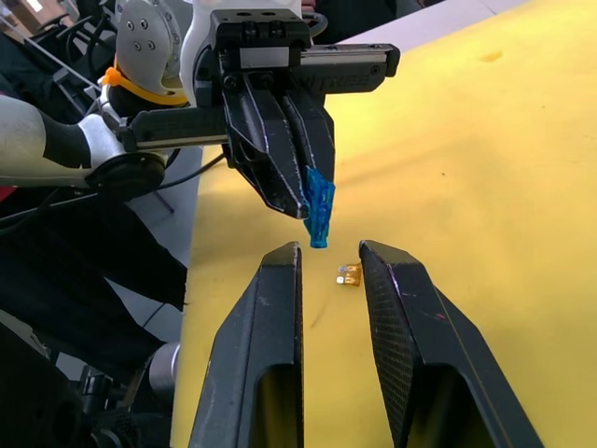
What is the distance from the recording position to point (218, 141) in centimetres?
16.0

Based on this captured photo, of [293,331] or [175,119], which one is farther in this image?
[175,119]

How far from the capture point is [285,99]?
5.39 inches

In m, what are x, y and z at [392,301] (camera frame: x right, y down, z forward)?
(0.018, 0.015, 0.071)

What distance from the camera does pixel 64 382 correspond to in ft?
0.941

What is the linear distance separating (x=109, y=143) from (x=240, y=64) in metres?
0.207

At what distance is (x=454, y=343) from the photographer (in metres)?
0.062

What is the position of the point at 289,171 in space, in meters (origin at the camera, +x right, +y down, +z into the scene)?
(-0.002, -0.015, 0.104)

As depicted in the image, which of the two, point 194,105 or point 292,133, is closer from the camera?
point 292,133

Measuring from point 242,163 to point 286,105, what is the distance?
2.7cm

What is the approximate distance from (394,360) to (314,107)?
0.096 meters

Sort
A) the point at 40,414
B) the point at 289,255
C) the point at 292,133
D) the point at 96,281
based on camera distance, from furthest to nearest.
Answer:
the point at 96,281
the point at 40,414
the point at 292,133
the point at 289,255

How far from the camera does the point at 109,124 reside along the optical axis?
29.0cm

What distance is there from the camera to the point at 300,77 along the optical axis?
0.147 metres

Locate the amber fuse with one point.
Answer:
(350, 274)

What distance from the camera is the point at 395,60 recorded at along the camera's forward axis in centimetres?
15.8

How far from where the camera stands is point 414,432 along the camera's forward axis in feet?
0.219

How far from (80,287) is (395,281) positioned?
0.986 metres
